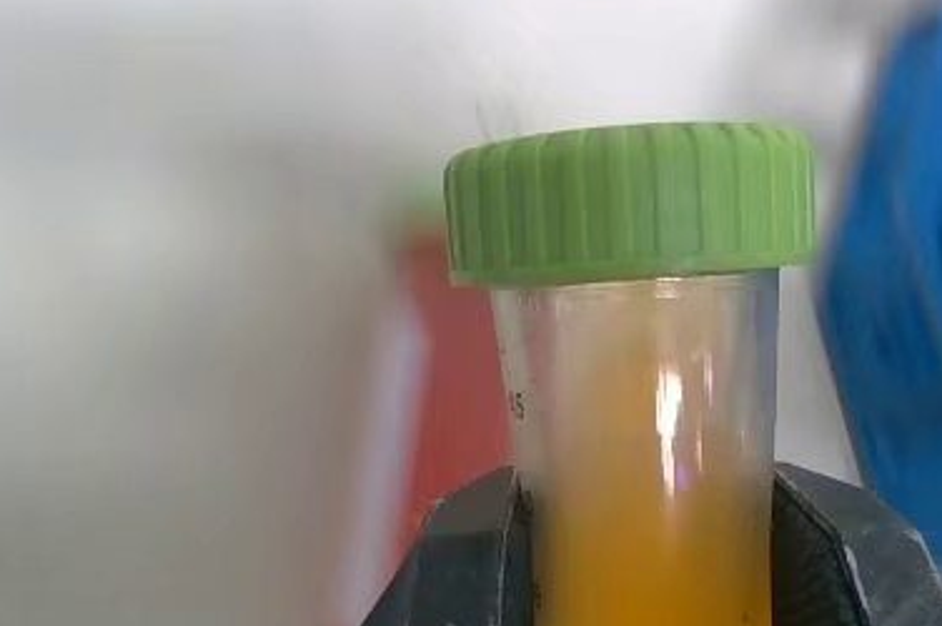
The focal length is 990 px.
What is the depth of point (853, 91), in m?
0.219
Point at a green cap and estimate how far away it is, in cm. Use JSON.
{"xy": [670, 199], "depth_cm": 7.7}
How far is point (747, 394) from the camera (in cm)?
8.5
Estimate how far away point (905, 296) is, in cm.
16.8
